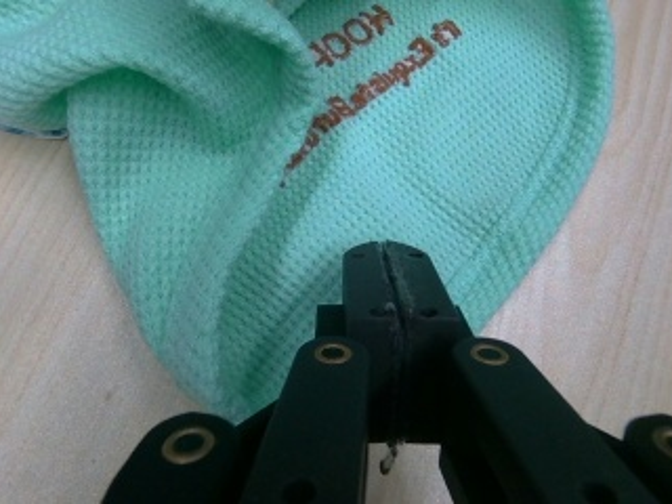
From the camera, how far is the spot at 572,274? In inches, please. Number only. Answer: 4.8
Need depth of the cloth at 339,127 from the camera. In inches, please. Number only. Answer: 4.2
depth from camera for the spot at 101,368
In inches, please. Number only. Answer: 4.1
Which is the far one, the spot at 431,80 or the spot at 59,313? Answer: spot at 431,80
